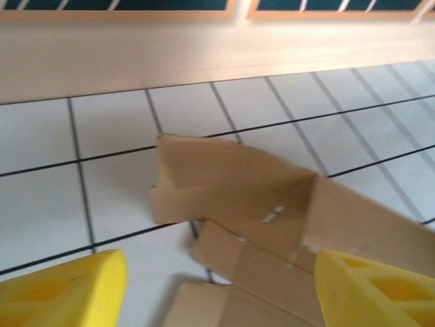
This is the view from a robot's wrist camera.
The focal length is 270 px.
how far left right up down to get on the rail @ column 204, row 54
Round it.
Answer:
left: 2 centimetres / up: 4 centimetres
Robot, how far forward along the gripper's axis is the rail @ column 204, row 54 from your fingertips? Round it.
Answer:
approximately 33 centimetres
Say the depth of the box @ column 231, row 191. Round it.
Answer:
approximately 22 centimetres
